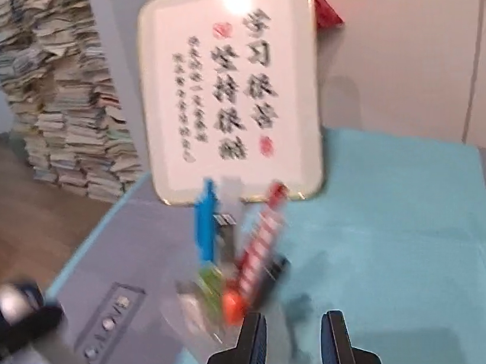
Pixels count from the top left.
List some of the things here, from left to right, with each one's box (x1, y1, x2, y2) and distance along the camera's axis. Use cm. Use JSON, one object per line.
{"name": "blue pen", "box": [194, 178, 217, 266], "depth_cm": 21.4}
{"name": "red striped pen", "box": [223, 182, 288, 324], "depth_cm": 21.7}

